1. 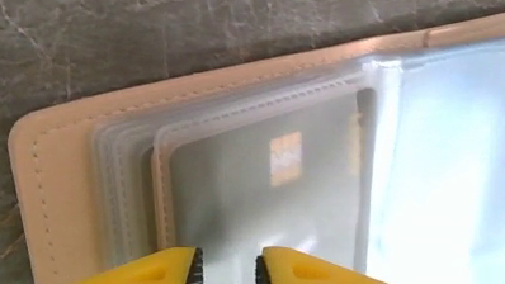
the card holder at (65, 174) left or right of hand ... left
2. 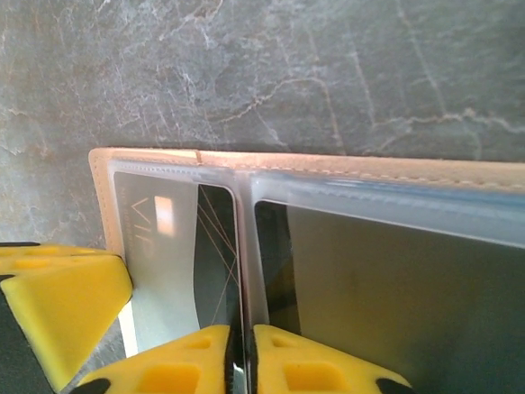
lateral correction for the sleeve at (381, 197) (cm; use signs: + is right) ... +2.4
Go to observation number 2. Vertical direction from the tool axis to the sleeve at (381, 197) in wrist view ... up
